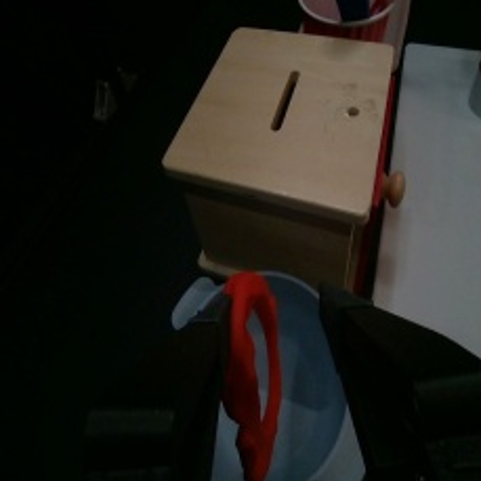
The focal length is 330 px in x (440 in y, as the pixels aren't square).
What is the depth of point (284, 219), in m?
0.23
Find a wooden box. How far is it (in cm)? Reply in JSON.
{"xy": [276, 156], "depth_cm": 22.2}
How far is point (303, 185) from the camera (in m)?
0.21
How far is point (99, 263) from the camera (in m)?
0.33
